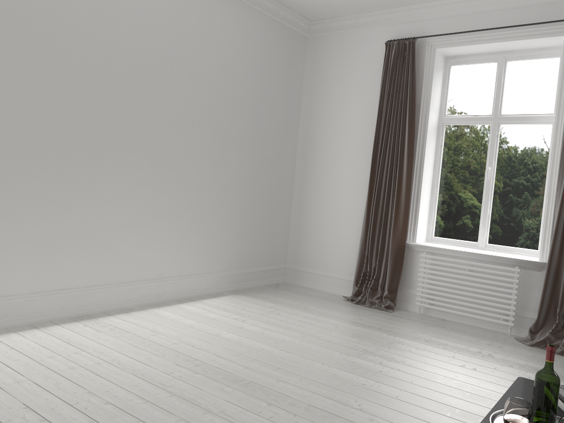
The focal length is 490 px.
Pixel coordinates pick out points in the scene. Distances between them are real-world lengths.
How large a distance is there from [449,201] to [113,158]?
329cm

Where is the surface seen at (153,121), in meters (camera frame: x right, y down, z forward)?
(-1.07, -0.75, 4.08)

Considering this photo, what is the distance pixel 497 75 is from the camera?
4745 millimetres

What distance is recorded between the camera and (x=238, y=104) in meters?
4.87

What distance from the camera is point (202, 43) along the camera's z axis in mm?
4426

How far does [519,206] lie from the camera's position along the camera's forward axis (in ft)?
15.2

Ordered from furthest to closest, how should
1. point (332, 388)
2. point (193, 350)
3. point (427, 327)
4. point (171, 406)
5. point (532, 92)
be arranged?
point (532, 92), point (427, 327), point (193, 350), point (332, 388), point (171, 406)

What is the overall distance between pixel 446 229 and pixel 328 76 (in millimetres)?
2135

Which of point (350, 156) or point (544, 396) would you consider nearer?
point (544, 396)

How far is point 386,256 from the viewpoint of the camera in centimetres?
488

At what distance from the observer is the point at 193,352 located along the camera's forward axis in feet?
10.2

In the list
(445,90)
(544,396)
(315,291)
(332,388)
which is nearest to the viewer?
(544,396)

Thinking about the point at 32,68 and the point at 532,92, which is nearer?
the point at 32,68

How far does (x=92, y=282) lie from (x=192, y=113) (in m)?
1.69

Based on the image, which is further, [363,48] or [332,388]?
[363,48]

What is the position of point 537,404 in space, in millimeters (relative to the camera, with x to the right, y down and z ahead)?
(912, 688, 1741)

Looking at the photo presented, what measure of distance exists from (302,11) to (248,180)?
1932 mm

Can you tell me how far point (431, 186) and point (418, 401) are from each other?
2.86 metres

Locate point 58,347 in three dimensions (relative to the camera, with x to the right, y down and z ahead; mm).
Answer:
(-1375, 834, 3000)

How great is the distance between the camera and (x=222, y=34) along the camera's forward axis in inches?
181

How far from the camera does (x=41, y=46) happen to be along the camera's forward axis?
3.28 m

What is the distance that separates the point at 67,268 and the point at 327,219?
2.84 metres

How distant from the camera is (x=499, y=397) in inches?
111
